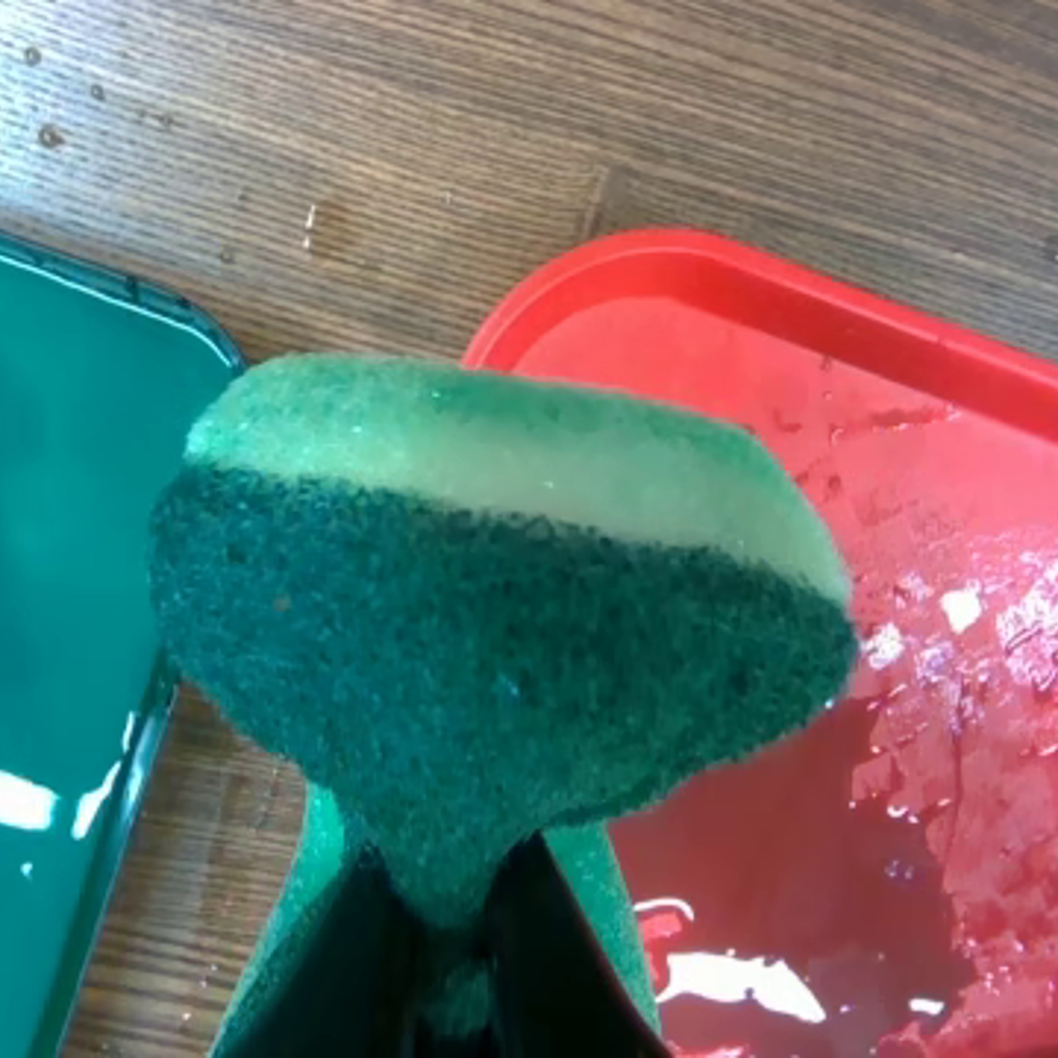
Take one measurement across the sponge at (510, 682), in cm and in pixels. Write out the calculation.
Physical size ~ 5.1 cm
Endpoints: (203, 689), (843, 675)
Size in pixels = sqrt((843 - 203)**2 + (689 - 675)**2) = 640 px
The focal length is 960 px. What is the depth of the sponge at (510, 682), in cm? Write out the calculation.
Depth = focal length * physical size / size in pixels = 960 * 5.1 / 640 = 7.7 cm
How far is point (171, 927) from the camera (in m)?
0.255
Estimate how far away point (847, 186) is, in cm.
22.4
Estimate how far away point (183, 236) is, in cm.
21.1
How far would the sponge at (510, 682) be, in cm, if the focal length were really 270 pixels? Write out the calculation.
Depth = focal length * physical size / size in pixels = 270 * 5.1 / 640 = 2.2 cm
